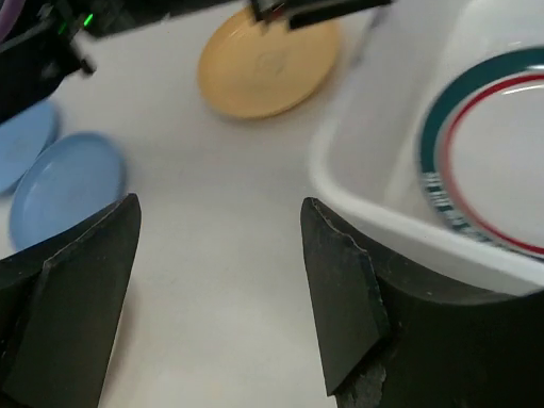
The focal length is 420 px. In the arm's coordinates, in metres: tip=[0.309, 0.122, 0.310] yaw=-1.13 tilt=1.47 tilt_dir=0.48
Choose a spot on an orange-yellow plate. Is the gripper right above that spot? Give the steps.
Orange-yellow plate: at (257, 71)
Where the gripper would land: (364, 336)
Gap right in the picture ~ -0.088 m
Gap up in the picture ~ 0.339 m
Picture right, in the arm's axes = (cos(yaw), sin(yaw)) = (cos(-1.13), sin(-1.13)) = (0.427, -0.904)
Picture up, in the arm's axes = (-sin(yaw), cos(yaw)) = (0.904, 0.427)
Move = gap right * picture right + gap up * picture up = -0.088 * (0.427, -0.904) + 0.339 * (0.904, 0.427) = (0.269, 0.224) m
Goal = tip + move = (0.309, 0.122) + (0.269, 0.224) = (0.578, 0.346) m
Length of the move = sqrt(0.269**2 + 0.224**2) = 0.350 m
Lined up (within 0.02 m)? 0.350 >= 0.02, so no
